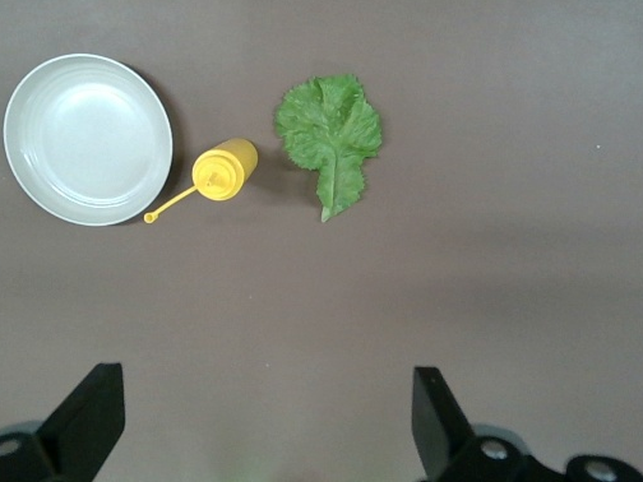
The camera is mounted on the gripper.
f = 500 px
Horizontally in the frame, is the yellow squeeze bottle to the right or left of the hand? left
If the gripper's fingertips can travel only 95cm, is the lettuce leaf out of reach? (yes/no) no
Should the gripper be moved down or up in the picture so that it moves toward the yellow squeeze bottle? up
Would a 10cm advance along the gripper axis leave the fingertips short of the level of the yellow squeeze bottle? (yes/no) yes
